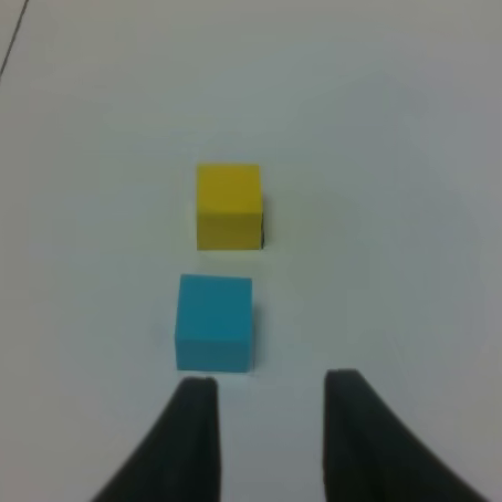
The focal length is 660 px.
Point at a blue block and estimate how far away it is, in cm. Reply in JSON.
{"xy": [215, 314], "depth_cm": 36.3}
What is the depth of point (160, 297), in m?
0.411
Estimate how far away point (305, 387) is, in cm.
37.9
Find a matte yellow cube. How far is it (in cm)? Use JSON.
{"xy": [230, 195], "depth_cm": 41.2}
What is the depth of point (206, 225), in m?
0.414
